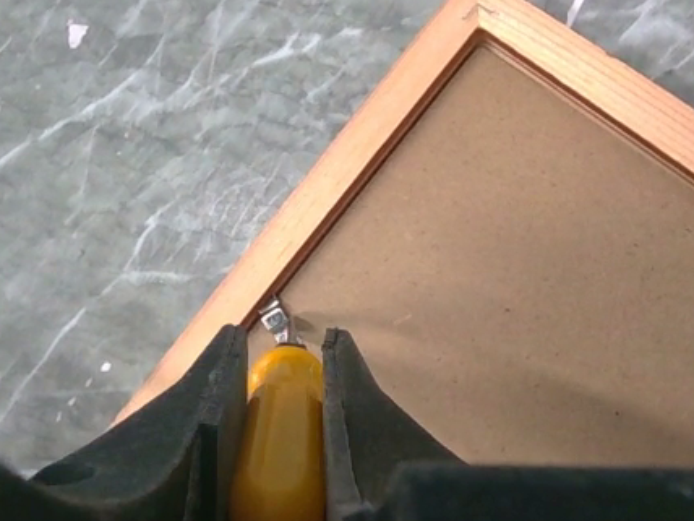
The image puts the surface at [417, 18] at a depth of 24.0 cm.
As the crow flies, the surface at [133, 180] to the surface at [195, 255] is 4.1 cm.
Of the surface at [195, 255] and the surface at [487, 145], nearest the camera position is the surface at [487, 145].
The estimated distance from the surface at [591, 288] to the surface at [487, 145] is 5.4 cm.
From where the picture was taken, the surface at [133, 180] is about 26.9 cm away.
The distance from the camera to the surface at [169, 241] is 26.2 cm.
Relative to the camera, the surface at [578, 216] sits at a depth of 21.5 cm.
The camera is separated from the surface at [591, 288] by 21.1 cm.
